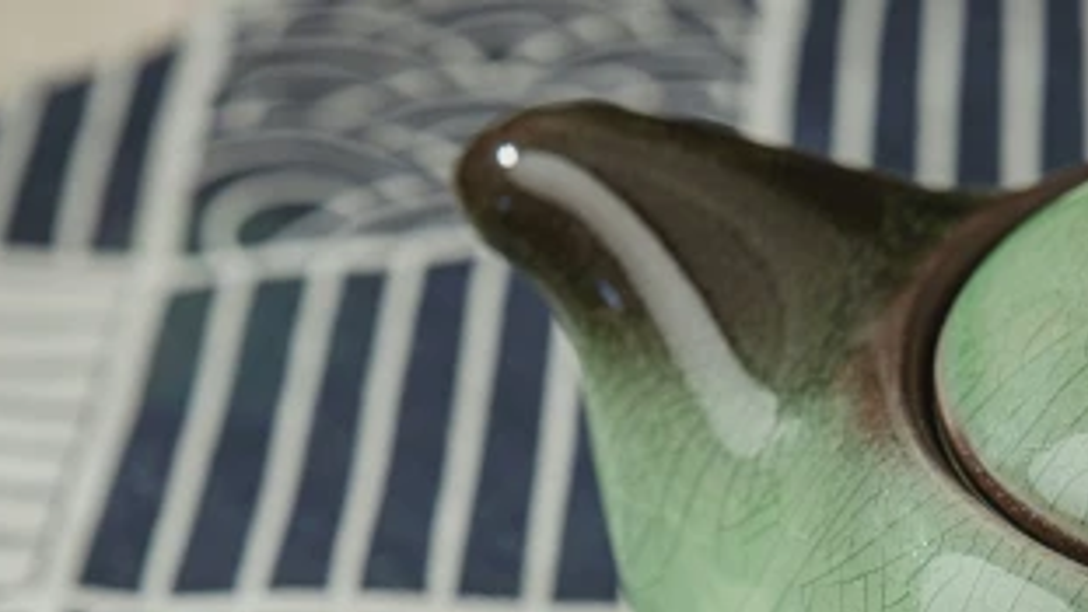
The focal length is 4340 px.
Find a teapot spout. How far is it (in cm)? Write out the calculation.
Position in the image: (697, 253)
Edges: (456, 180), (879, 309)
Span in pixels = √((879 − 456)² + (309 − 180)²) = 442 px
True span ≈ 4.3 cm
Depth = focal length × true span ÷ span in pixels = 4340 × 4.3 ÷ 442 = 42.2 cm
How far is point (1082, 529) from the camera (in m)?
0.384
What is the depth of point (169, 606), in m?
0.515
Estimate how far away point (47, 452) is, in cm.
53.7
